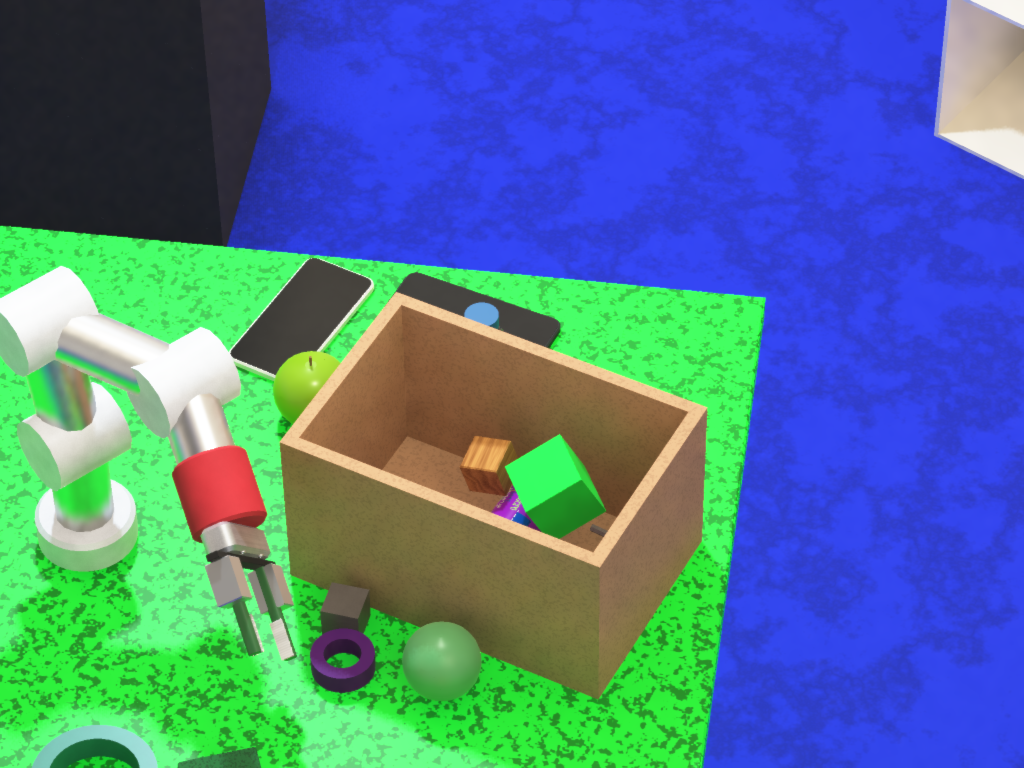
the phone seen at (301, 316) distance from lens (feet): 11.2
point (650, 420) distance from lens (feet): 10.3
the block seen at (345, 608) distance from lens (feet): 10.3
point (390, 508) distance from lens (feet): 10.0
